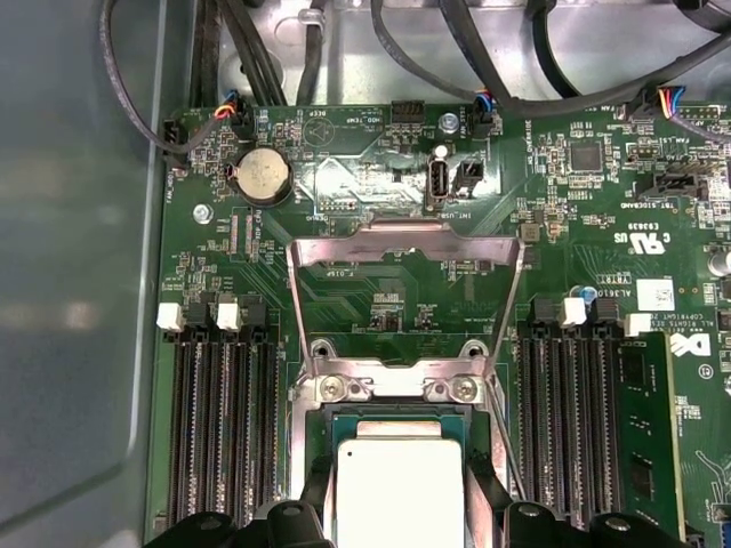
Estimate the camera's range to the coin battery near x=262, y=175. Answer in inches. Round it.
7 in
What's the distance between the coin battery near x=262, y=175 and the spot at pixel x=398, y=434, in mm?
105 mm
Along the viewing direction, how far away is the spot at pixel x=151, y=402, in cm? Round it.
16 cm
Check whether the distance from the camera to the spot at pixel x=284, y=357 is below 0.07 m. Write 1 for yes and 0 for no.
0
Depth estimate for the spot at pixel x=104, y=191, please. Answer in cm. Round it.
14 cm
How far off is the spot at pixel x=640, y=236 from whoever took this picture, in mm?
167 mm
